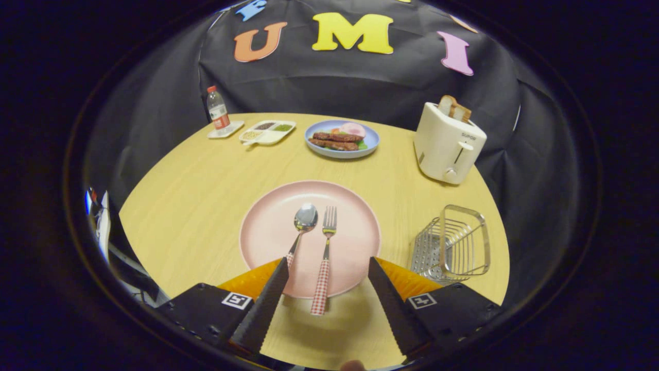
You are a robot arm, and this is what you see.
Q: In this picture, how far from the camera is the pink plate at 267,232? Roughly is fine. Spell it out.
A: Twenty-three centimetres
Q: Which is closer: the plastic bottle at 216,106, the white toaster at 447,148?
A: The white toaster
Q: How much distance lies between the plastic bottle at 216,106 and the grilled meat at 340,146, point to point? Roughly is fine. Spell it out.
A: Forty-five centimetres
